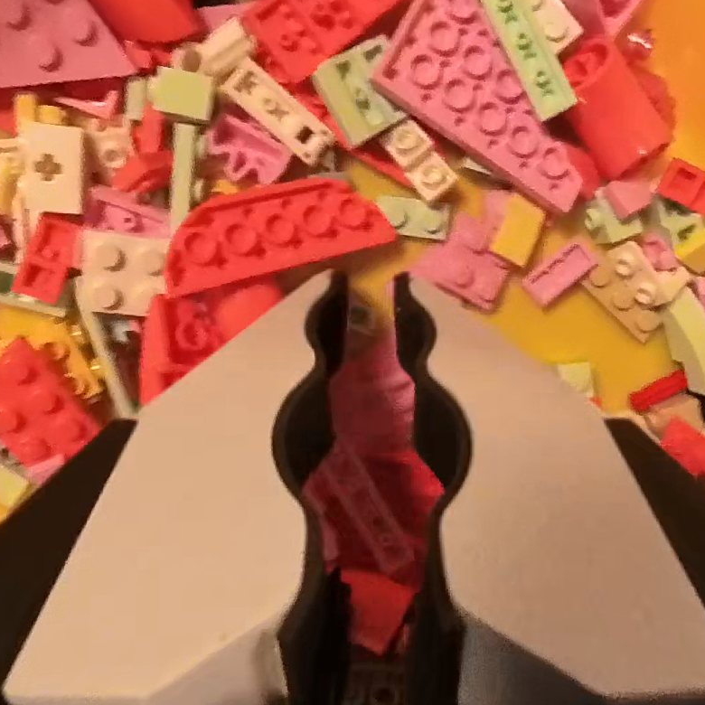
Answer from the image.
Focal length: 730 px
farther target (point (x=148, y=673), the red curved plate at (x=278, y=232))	The red curved plate at (x=278, y=232)
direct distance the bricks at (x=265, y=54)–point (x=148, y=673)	118 millimeters
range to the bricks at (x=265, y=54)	145 millimeters
